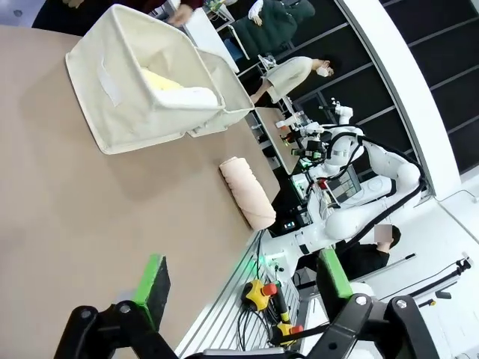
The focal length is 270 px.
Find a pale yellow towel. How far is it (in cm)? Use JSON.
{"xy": [161, 79], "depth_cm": 52.6}
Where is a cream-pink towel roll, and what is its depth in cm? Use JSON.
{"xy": [247, 191], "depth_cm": 72.6}
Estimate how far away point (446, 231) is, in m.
3.111
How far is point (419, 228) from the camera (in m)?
3.645
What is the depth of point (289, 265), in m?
1.073
